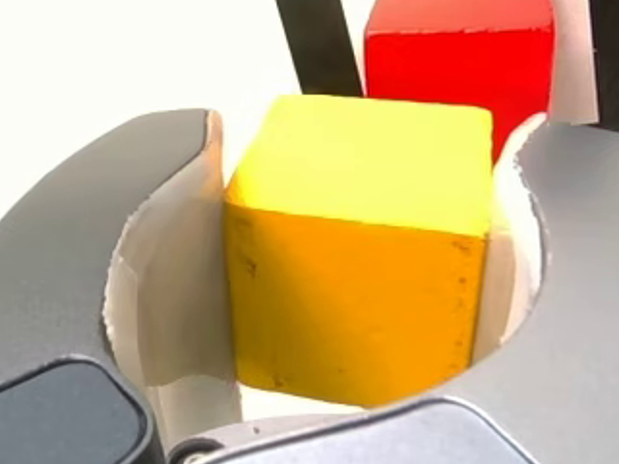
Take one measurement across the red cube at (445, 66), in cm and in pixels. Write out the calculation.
True size: about 3.9 cm
Edges: (366, 66), (552, 66)
Size in pixels = 552 - 366 = 186 px
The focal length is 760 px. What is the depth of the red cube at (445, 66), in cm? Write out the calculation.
Depth = focal length * true size / size in pixels = 760 * 3.9 / 186 = 15.9 cm
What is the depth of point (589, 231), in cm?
7.7
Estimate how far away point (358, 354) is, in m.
0.110
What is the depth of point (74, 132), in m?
0.259
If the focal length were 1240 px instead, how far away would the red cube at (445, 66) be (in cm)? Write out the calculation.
Depth = focal length * true size / size in pixels = 1240 * 3.9 / 186 = 26.0 cm
